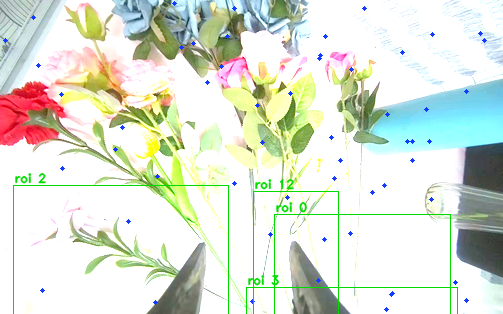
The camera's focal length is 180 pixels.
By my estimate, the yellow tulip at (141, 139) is 0.219 meters from the camera.
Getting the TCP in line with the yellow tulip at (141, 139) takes 0.132 meters to the left and 0.002 meters up.
